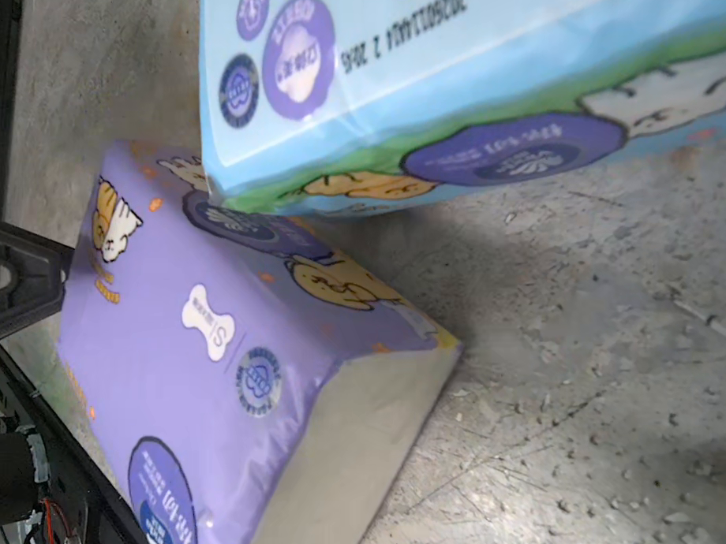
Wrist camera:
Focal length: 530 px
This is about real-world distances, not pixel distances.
The distance from the point at x=118, y=454 to the point at x=462, y=171 is 13 centimeters.
The distance from the point at x=481, y=129 to the point at x=530, y=412 is 7 centimeters.
The distance from the point at x=499, y=121 to the point at x=247, y=473 is 9 centimeters.
In the depth comparison of the point at x=118, y=454 and the point at x=481, y=129, the closer one is the point at x=481, y=129.
The range from the camera to the point at x=462, y=171 is 13 centimeters.
